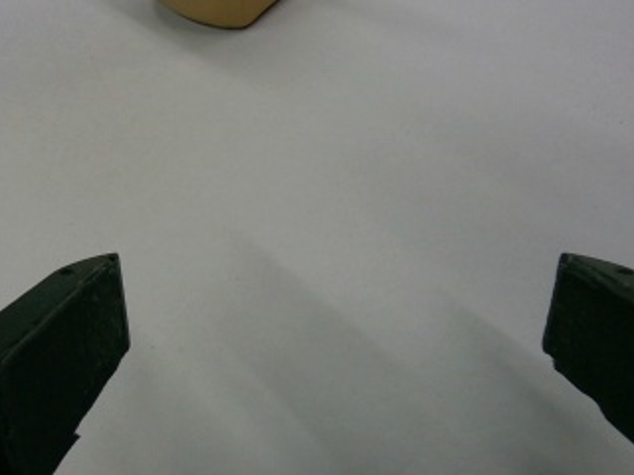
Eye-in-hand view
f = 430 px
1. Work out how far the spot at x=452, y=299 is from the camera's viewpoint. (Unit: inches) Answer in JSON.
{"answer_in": 5.0}
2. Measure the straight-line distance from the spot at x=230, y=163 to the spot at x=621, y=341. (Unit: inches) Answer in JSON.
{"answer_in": 5.0}
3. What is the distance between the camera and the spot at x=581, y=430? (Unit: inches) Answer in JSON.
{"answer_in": 4.3}
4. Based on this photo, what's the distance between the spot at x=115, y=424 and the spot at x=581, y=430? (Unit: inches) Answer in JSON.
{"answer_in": 4.8}
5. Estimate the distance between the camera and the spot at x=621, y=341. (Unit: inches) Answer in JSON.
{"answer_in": 2.9}
